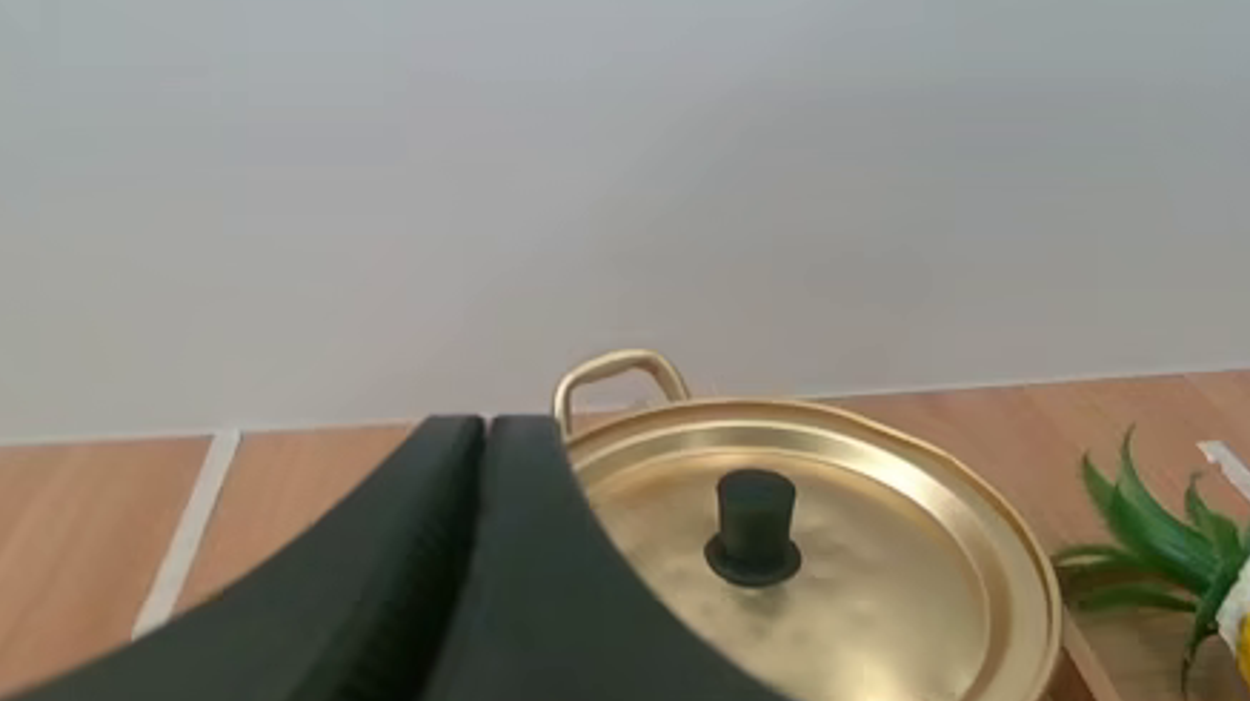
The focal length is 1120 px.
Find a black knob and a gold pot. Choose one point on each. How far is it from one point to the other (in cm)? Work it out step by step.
Black knob: at (750, 547), depth: about 31.5 cm
Gold pot: at (905, 610), depth: about 30.9 cm
Gap in the image plane: about 4.5 cm
Depth gap = 31.5 - 30.9 = 0.6 cm
Total distance = sqrt(gap in the image plane^2 + depth gap^2) = sqrt(4.5^2 + 0.6^2) = 4.5 cm
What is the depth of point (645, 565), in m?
0.326
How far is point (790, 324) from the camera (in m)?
0.527
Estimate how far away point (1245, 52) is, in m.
0.492
